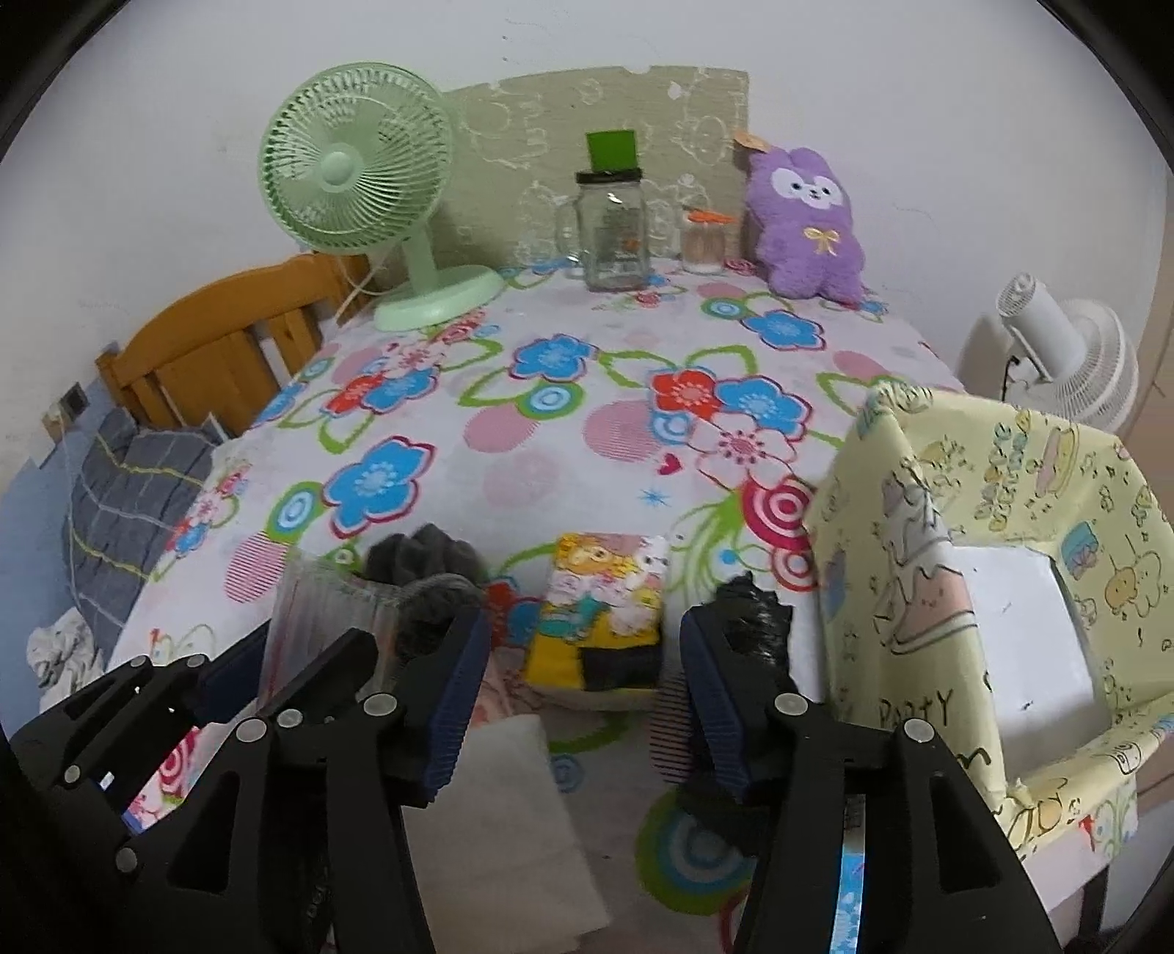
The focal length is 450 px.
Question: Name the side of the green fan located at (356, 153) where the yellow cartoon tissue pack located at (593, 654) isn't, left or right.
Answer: left

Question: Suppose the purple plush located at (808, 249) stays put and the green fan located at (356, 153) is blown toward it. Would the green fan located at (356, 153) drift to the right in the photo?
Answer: yes

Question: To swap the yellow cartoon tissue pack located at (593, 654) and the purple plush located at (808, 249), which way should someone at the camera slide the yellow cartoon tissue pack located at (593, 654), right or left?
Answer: right

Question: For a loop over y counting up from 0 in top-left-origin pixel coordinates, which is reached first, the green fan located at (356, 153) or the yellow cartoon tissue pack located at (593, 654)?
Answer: the green fan

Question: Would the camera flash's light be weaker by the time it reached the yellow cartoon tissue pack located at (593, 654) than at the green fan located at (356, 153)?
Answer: no

